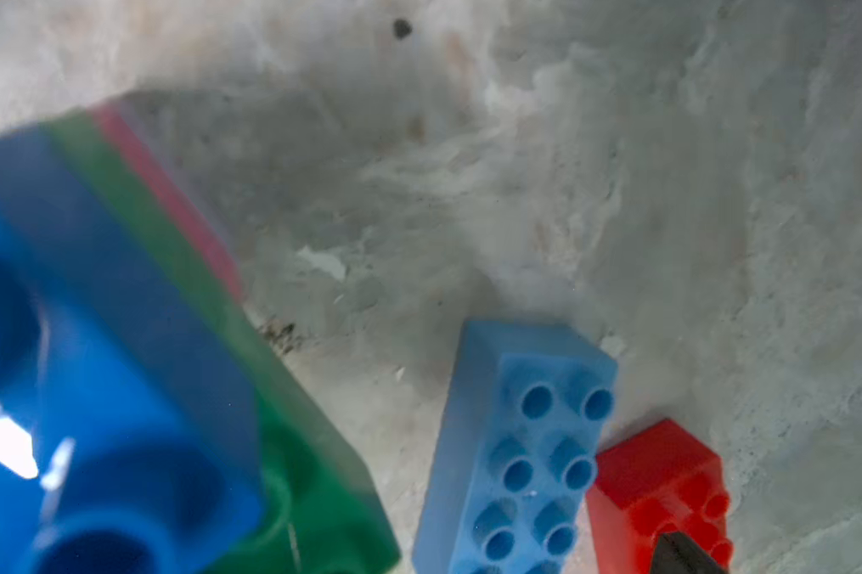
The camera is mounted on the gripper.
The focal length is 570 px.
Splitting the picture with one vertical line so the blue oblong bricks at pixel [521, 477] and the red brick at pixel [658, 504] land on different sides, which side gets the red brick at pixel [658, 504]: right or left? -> right
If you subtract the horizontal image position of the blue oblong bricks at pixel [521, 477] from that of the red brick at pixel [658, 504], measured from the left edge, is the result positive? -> yes
